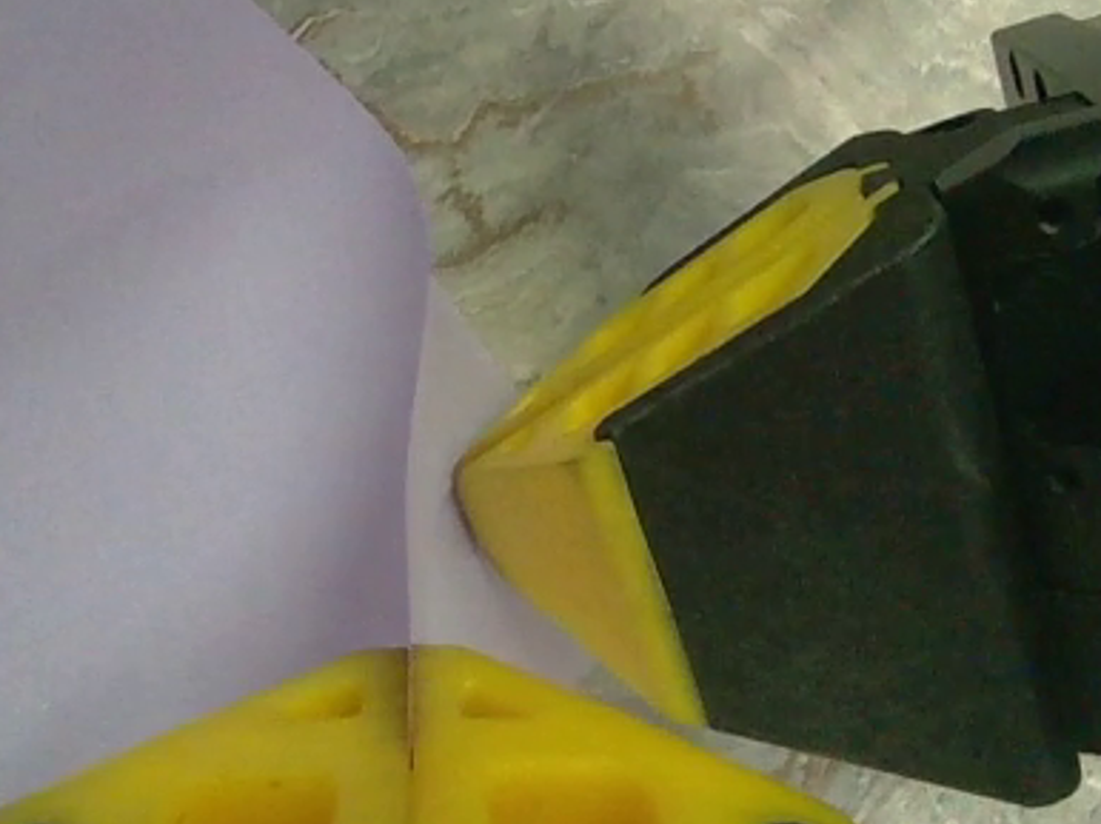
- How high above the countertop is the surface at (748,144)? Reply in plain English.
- Its height is 0.0 centimetres.
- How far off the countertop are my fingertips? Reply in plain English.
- The tips are 4.3 centimetres up.
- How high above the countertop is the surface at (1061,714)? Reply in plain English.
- Its height is 6.6 centimetres.
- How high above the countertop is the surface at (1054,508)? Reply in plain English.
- Its height is 6.9 centimetres.
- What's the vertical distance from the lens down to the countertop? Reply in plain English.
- It's 12.2 centimetres up.
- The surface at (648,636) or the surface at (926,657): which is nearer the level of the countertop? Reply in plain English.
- The surface at (648,636) is lower.
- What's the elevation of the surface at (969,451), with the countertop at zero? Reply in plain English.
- Its height is 6.7 centimetres.
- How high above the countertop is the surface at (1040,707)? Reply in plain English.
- It's 6.6 centimetres up.
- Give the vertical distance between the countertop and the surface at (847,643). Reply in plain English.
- It's 5.3 centimetres up.
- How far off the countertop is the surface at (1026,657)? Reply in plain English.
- It's 6.6 centimetres up.
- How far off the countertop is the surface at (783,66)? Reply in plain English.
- It's 0.0 centimetres up.
